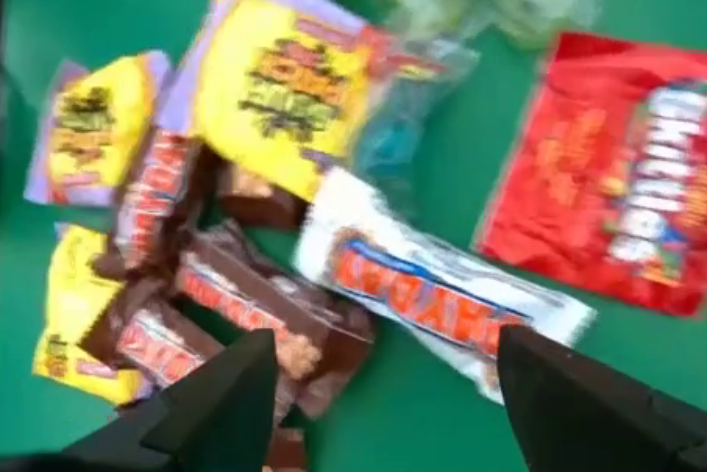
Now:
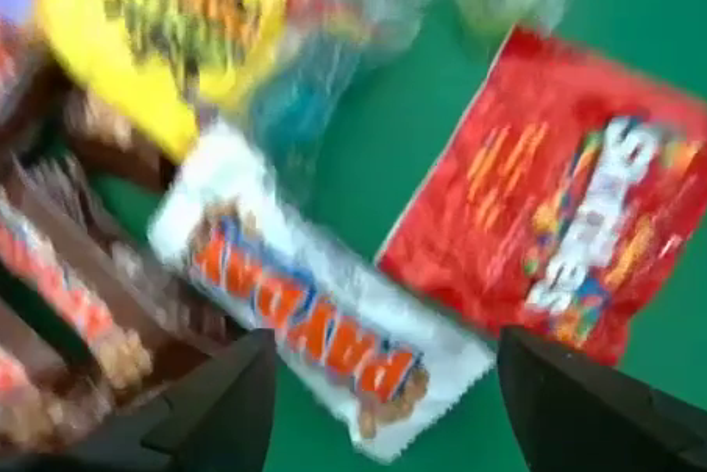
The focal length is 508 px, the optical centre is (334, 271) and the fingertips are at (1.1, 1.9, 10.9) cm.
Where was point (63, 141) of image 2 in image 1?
[219, 209]
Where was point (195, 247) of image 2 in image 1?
[333, 265]
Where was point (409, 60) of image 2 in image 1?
[474, 82]
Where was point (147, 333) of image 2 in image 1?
[312, 335]
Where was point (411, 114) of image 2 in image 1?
[483, 126]
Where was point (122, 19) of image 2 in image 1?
[249, 110]
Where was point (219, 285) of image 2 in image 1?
[357, 290]
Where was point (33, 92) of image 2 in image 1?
[196, 177]
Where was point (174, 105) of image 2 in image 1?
[297, 162]
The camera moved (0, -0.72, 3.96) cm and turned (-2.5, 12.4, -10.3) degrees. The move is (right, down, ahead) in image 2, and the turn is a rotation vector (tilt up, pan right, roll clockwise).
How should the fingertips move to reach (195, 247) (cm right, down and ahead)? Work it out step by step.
Match in image 1: (333, 265)
Lens distortion: small
With the camera's turn undone = (333, 265) rotated by (2.5, -12.4, 10.3) degrees = (225, 232)
Disparity in x = 225 − 195 = 30 px
Pixels from centre = 225 − 334 = -109 px
Depth = (focal length × move right − pixels from centre × move ahead) / disparity = (508 × 0 − (-109) × 3.96) / 30 = (0 − (-431.64)) / 30 = 431.64 / 30 = 14.4 cm
Right of the camera = (x − centre x) × depth / focal length = (195 − 334) × 14.4 / 508 = -3.9 cm
Down from the camera = (y − centre y) × depth / focal length = (247 − 271) × 14.4 / 508 = -0.7 cm
From the fingertips = (right, down, depth) − fingertips = (-3.9, -0.7, 14.4) − (1.1, 1.9, 10.9) = (-5.0, -2.6, 3.5) cm
Between the fingers? no
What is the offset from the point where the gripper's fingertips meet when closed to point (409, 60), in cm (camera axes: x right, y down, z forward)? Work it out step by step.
Match in image 1: (474, 82)
Lens distortion: small
With the camera's turn undone = (474, 82) rotated by (2.5, -12.4, 10.3) degrees = (395, 83)
Disparity in y = 83 − 60 = 23 px
Pixels from centre = 83 − 271 = -188 px
Depth = (focal length × move down − pixels from centre × move ahead) / disparity = (508 × (-0.72) − (-188) × 3.96) / 23 = (-365.76 − (-744.48)) / 23 = 378.72 / 23 = 16.5 cm
Right of the camera = (x − centre x) × depth / focal length = (409 − 334) × 16.5 / 508 = 2.4 cm
Down from the camera = (y − centre y) × depth / focal length = (60 − 271) × 16.5 / 508 = -6.9 cm
From the fingertips = (right, down, depth) − fingertips = (2.4, -6.9, 16.5) − (1.1, 1.9, 10.9) = (1.3, -8.8, 5.6) cm
Between the fingers? no
